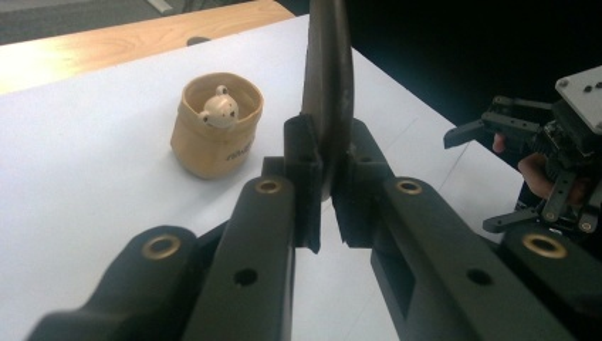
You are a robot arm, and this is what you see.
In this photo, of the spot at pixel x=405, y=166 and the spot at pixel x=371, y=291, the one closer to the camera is the spot at pixel x=371, y=291.
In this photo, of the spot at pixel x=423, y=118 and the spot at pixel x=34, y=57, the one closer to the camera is the spot at pixel x=34, y=57.
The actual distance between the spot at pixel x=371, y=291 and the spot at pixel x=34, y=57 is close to 46.5cm.
